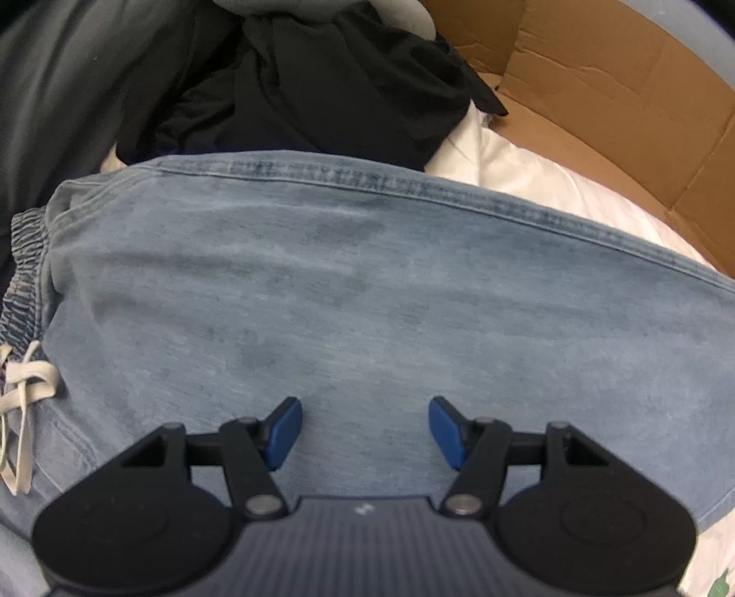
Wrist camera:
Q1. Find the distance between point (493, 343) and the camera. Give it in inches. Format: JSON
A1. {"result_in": 7.1}

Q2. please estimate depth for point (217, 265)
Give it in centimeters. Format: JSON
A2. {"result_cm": 17.8}

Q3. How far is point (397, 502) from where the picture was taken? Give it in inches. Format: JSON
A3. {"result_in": 2.5}

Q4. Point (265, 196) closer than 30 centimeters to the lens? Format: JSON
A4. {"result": true}

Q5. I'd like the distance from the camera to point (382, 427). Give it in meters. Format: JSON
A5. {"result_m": 0.159}

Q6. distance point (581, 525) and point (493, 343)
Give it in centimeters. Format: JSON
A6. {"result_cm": 13.9}

